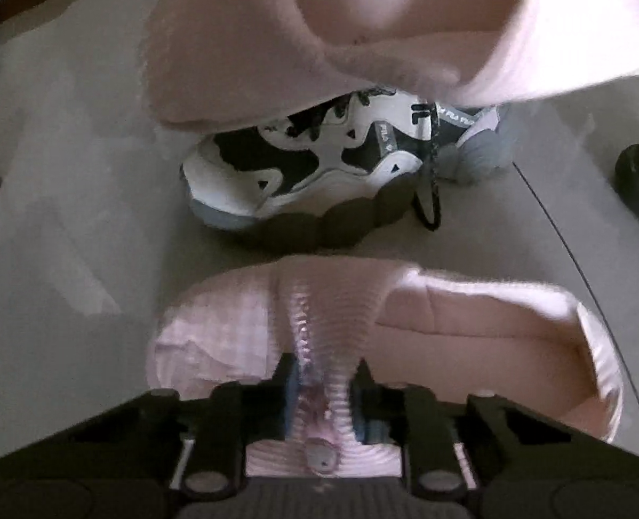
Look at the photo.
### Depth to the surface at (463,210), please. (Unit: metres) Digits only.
0.251

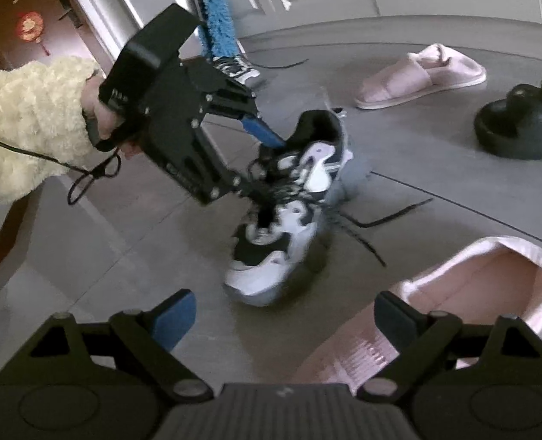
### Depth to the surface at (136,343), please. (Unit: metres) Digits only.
0.071

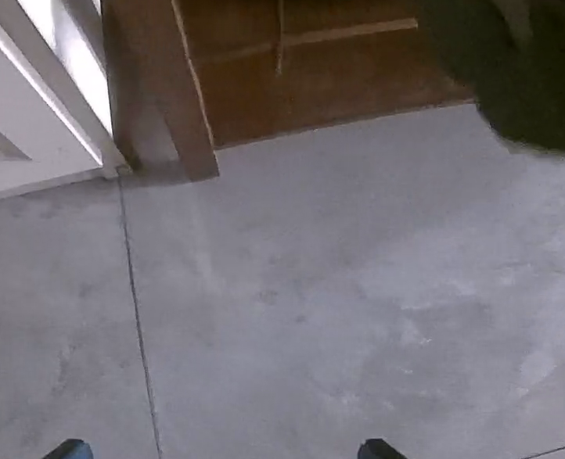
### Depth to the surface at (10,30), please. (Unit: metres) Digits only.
0.362

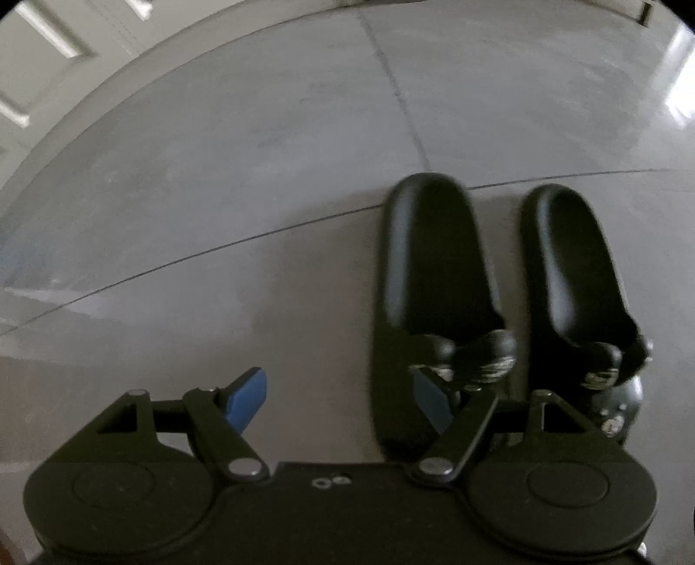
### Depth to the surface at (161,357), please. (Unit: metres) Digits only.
0.330

